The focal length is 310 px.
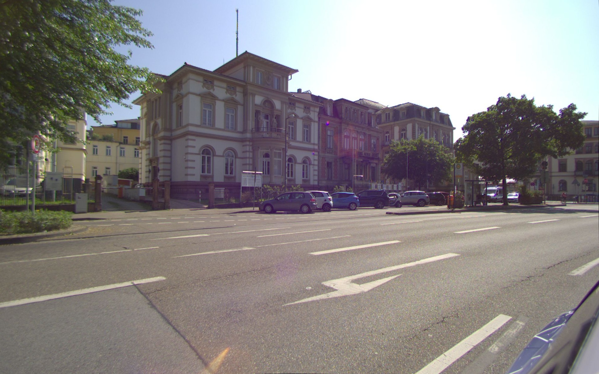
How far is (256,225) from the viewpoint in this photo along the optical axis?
13.1m

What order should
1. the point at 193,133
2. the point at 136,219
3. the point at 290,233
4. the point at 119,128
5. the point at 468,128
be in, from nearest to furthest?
the point at 290,233 → the point at 136,219 → the point at 193,133 → the point at 468,128 → the point at 119,128

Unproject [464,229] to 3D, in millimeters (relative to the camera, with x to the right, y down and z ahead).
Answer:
(5873, 1528, 10742)

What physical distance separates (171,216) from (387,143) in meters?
55.5

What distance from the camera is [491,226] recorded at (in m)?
11.5

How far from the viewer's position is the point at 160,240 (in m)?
8.97

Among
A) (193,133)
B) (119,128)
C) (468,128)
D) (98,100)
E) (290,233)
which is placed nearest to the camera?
(290,233)

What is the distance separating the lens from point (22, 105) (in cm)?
1167

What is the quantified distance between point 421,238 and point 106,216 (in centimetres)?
1644

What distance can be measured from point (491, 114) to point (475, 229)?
76.0 ft

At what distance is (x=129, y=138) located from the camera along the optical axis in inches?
2840

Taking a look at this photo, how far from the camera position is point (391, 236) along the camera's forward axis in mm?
9227

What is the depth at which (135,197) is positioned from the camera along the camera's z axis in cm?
2580

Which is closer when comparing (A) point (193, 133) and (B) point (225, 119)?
(A) point (193, 133)

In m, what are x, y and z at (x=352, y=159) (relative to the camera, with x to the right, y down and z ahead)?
(7.53, -3.06, 41.09)

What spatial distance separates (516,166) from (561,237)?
2445 cm

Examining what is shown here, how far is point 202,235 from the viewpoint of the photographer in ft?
32.8

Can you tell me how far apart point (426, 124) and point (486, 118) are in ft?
116

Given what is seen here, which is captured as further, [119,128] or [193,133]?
[119,128]

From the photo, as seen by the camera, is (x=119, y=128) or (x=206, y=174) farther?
(x=119, y=128)

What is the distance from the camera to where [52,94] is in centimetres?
936

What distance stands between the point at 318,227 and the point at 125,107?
11.2m

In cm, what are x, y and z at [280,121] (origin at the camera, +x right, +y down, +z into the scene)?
(-171, -666, 3456)
